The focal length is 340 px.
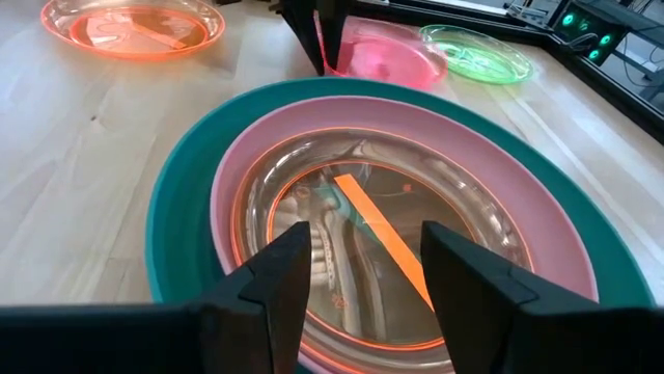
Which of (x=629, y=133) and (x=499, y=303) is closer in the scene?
(x=499, y=303)

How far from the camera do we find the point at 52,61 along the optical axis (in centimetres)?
27.3

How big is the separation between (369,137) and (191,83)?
6.55 inches

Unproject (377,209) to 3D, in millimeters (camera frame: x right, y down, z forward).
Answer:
(27, 12, 204)

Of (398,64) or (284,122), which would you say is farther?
(398,64)

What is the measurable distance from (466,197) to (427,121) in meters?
0.061

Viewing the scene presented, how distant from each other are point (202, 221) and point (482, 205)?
0.163 m

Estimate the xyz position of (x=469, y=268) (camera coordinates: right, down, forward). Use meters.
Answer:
(0.030, 0.018, 0.075)

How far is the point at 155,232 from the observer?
0.463 ft

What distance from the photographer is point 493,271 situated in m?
0.072

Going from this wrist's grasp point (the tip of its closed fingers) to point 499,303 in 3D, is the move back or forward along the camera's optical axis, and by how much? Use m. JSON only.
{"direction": "back", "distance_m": 0.045}

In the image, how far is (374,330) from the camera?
15.5 centimetres

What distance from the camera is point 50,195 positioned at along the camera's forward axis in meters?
0.186

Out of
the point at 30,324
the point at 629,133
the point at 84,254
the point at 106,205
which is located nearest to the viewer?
the point at 30,324

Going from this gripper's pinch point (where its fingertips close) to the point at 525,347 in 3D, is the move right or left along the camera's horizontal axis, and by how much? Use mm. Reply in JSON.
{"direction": "right", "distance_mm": 23}

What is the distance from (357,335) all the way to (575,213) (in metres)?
0.154

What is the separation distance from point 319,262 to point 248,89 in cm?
18.8

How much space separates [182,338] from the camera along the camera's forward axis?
0.115 ft

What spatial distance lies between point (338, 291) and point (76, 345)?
13.9cm

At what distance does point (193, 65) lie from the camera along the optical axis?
1.011 feet

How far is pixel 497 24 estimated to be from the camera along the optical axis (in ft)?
1.742

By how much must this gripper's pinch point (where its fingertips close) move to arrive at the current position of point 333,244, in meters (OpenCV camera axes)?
(-0.010, 0.012, 0.074)

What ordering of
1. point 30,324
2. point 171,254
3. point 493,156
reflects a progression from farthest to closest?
point 493,156 > point 171,254 > point 30,324

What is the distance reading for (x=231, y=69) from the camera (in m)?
0.316

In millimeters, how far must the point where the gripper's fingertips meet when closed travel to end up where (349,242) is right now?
78

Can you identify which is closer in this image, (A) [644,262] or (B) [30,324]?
(B) [30,324]

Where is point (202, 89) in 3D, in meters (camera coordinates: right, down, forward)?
(-0.110, -0.084, 0.285)
